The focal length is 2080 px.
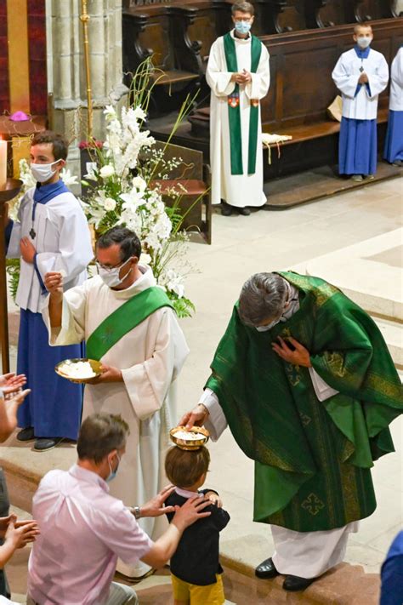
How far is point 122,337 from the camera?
8885 mm

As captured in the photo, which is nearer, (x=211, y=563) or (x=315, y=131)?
(x=211, y=563)

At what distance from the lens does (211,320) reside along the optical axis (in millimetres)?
14706

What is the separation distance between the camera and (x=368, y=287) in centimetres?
1437

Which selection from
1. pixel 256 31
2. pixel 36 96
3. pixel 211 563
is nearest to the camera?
pixel 211 563

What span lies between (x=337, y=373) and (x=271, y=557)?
4.33 ft

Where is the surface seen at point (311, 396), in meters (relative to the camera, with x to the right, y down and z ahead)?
(0.44, 0.37, 8.28)

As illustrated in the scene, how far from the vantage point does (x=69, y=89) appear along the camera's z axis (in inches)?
754

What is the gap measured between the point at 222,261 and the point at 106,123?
2789mm

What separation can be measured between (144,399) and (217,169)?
11.2 meters

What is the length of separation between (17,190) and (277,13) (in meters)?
13.3

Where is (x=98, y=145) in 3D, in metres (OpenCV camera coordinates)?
(-0.66, -1.00, 13.28)

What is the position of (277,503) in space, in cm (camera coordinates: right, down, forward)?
(31, 82, 854)

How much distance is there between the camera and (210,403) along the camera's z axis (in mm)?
8493

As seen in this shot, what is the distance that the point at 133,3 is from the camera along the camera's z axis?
72.5ft

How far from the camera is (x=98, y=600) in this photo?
710 cm

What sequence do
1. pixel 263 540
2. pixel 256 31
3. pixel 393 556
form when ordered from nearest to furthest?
1. pixel 393 556
2. pixel 263 540
3. pixel 256 31

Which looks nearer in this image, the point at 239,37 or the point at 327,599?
the point at 327,599

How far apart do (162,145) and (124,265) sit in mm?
10322

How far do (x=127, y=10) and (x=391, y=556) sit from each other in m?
17.1

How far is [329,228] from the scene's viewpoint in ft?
63.0

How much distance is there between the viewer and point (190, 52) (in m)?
21.9
